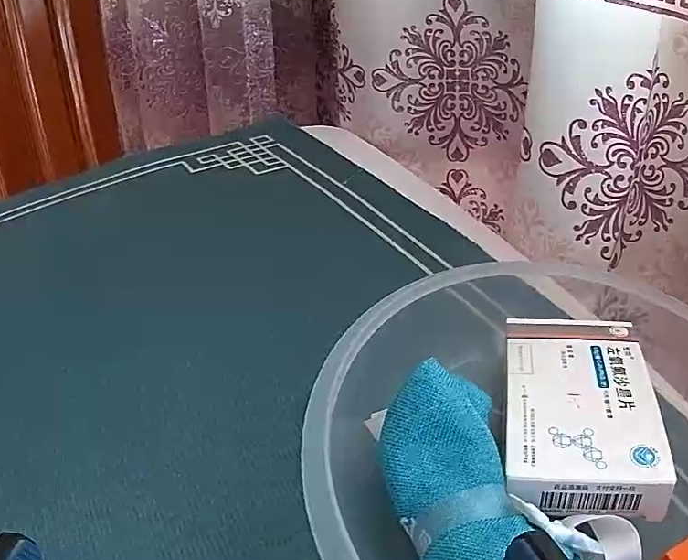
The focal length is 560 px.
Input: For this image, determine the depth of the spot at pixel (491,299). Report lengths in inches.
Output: 10.6
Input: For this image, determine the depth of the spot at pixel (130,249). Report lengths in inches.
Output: 13.4
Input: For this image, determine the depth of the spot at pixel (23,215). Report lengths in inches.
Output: 15.2
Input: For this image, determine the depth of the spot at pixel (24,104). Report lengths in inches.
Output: 31.1
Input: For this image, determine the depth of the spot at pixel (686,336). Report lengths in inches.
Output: 9.8
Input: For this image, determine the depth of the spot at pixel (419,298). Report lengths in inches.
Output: 9.8
